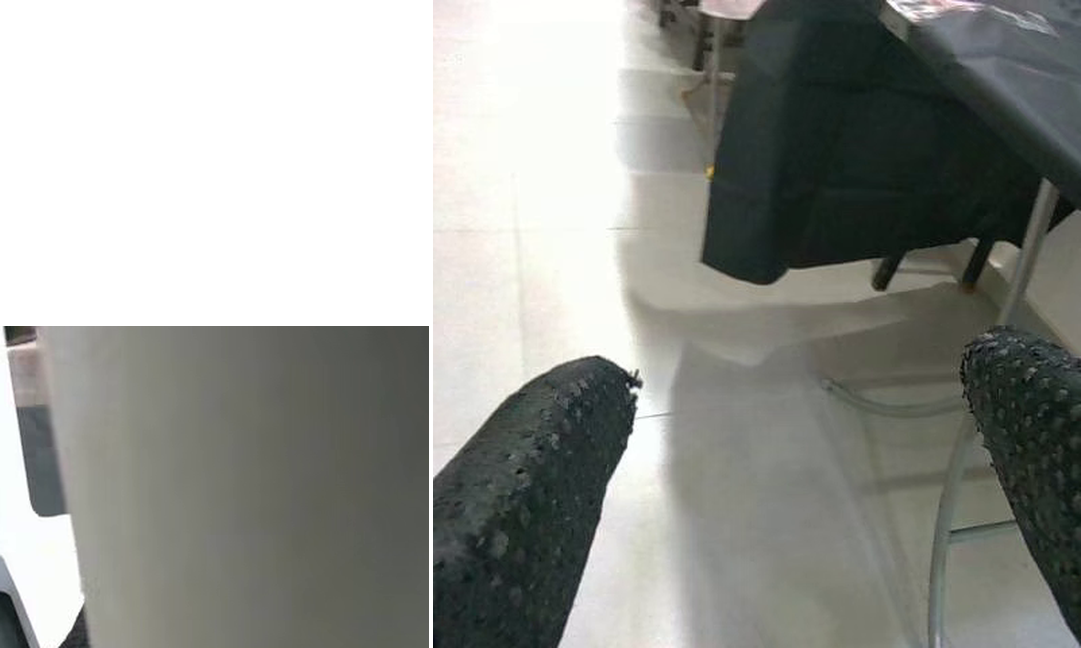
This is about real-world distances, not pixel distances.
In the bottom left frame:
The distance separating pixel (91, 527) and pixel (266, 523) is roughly 0.8 inches.
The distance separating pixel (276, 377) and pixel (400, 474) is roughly 0.5 inches.
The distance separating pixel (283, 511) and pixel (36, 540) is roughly 13.8 inches.
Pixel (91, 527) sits 2.3 inches from the camera.
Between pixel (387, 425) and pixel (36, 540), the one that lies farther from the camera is pixel (36, 540).
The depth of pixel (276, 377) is 1.8 inches.
